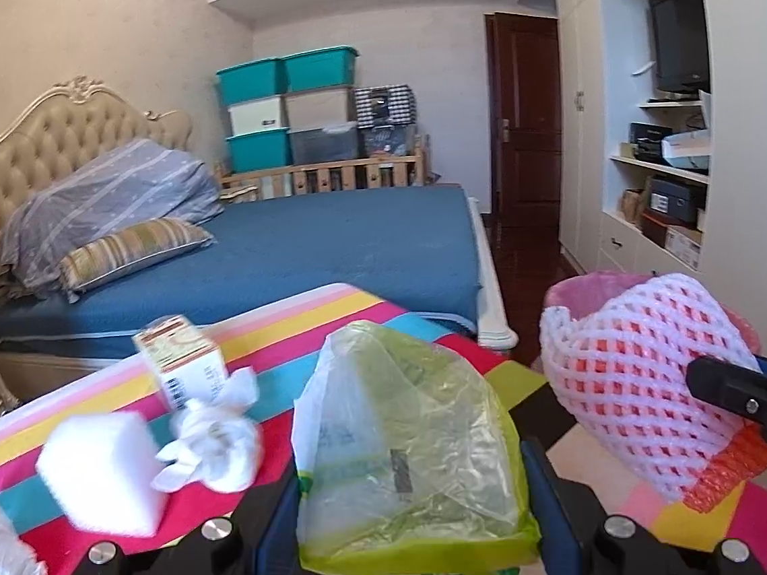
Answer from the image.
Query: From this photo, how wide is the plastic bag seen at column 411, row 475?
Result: Approximately 64 millimeters.
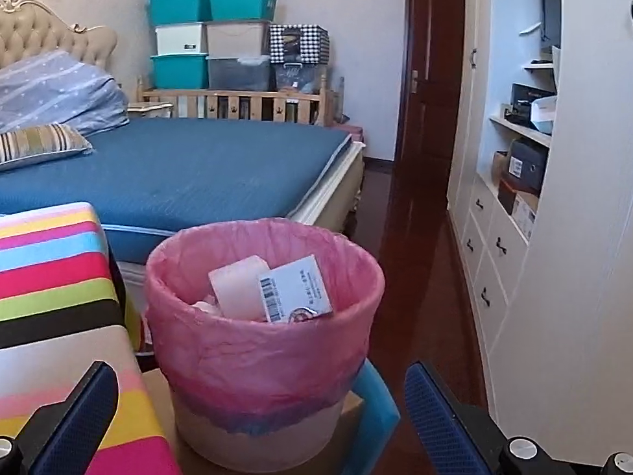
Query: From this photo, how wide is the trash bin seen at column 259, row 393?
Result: Approximately 196 millimeters.
